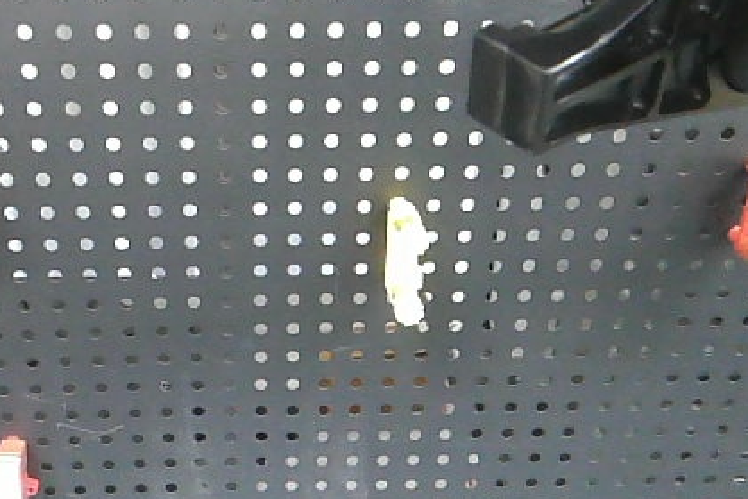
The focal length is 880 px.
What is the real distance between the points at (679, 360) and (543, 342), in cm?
7.1
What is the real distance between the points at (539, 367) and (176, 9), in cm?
24.4
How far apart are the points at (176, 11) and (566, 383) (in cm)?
26.2
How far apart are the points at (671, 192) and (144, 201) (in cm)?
24.0
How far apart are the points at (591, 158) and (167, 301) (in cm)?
20.4
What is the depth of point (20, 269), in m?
0.405
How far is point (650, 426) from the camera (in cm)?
45.6
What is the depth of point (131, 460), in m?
0.456
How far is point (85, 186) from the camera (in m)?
0.388
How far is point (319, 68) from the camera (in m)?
0.369
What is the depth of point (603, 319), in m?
0.431
